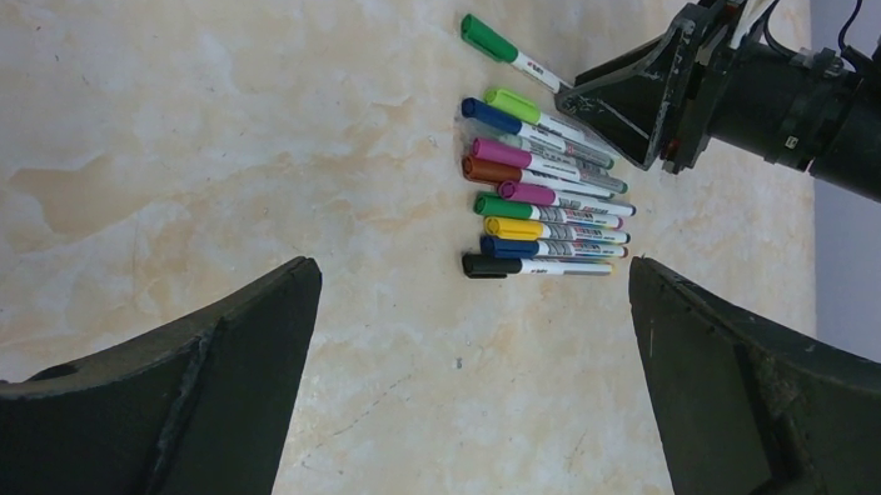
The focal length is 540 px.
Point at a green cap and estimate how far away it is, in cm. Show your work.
Pixel: (479, 35)
Endpoints: (461, 23), (513, 60)
Span in pixels = sqrt((513 - 461)^2 + (60 - 23)^2) = 64 px
True span ≈ 4.1 cm
Depth = focal length * true span / span in pixels = 540 * 4.1 / 64 = 34.6 cm
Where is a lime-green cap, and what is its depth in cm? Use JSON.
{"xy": [508, 101], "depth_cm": 33.3}
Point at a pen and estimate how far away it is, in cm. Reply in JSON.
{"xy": [483, 266], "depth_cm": 31.4}
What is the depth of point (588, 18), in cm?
40.7
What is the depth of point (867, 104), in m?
0.258
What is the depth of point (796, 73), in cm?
27.3
